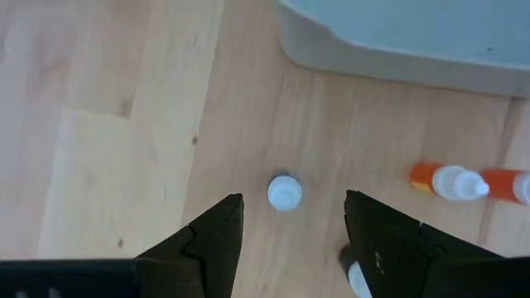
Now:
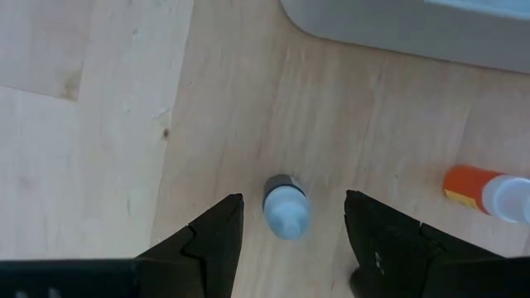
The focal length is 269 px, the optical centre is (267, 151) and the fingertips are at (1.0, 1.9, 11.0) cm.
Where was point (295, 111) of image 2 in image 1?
[292, 122]
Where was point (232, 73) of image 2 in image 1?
[244, 95]
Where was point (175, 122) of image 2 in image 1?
[201, 132]
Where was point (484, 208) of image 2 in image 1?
[437, 192]
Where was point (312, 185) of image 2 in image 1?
[307, 178]
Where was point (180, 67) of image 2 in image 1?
[206, 91]
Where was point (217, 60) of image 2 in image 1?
[233, 86]
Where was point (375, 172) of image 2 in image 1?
[355, 168]
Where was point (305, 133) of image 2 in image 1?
[300, 139]
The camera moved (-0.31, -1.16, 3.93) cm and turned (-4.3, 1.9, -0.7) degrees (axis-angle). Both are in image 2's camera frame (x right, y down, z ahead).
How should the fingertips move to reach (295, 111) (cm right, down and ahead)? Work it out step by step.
Same point in image 1: (292, 122)
Lens distortion: small
Without the rotation = (292, 122) rotated by (4.3, -1.9, 0.7) degrees = (284, 102)
Disparity in x = 284 − 295 = -11 px
Pixels from centre = 284 − 267 = 17 px
Depth = (focal length × move right − pixels from centre × move ahead) / disparity = (269 × (-0.31) − 17 × 3.93) / (-11) = (-83.39 − 66.81) / (-11) = -150.2 / (-11) = 13.7 cm
Right of the camera = (x − centre x) × depth / focal length = (295 − 267) × 13.7 / 269 = 1.4 cm
Down from the camera = (y − centre y) × depth / focal length = (111 − 151) × 13.7 / 269 = -2.0 cm
From the fingertips = (right, down, depth) − fingertips = (1.4, -2.0, 13.7) − (1.0, 1.9, 11.0) = (0.4, -3.9, 2.7) cm
Between the fingers? no
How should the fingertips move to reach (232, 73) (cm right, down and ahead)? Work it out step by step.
Same point in image 1: (244, 95)
Lens distortion: small
Without the rotation = (244, 95) rotated by (4.3, -1.9, 0.7) degrees = (235, 73)
Disparity in x = 235 − 232 = 3 px, too small to triangulate
Depth ≈ 12.5 cm
Right of the camera = (x − centre x) × depth / focal length = (232 − 267) × 12.5 / 269 = -1.6 cm
Down from the camera = (y − centre y) × depth / focal length = (73 − 151) × 12.5 / 269 = -3.6 cm
From the fingertips = (right, down, depth) − fingertips = (-1.6, -3.6, 12.5) − (1.0, 1.9, 11.0) = (-2.6, -5.5, 1.5) cm
Between the fingers? no
